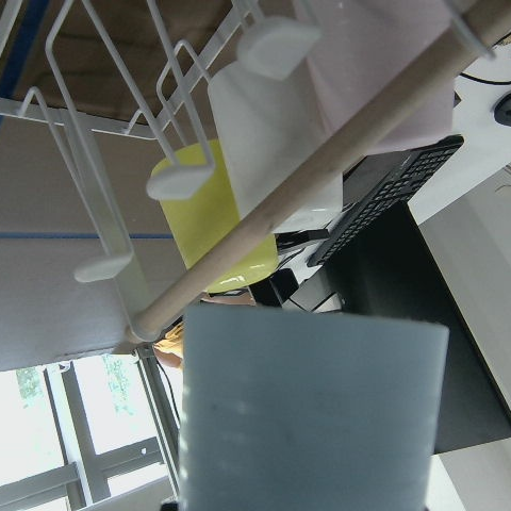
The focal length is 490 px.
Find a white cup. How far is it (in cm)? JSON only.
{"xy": [310, 414], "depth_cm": 8.5}
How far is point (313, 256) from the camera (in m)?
1.140
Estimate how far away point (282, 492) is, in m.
0.085
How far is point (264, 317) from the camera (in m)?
0.089
